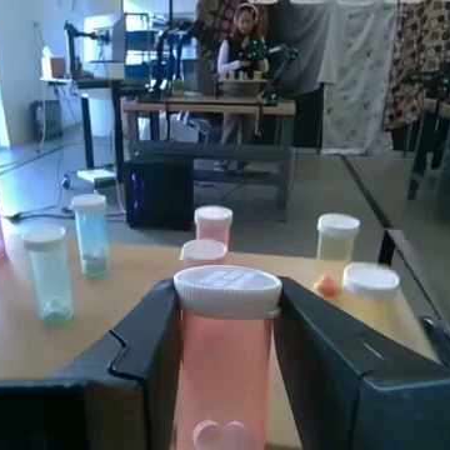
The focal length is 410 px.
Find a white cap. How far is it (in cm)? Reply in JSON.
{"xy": [224, 291], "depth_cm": 9.1}
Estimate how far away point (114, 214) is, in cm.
316.1
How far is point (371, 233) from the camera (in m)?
2.95
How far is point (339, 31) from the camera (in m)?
4.39
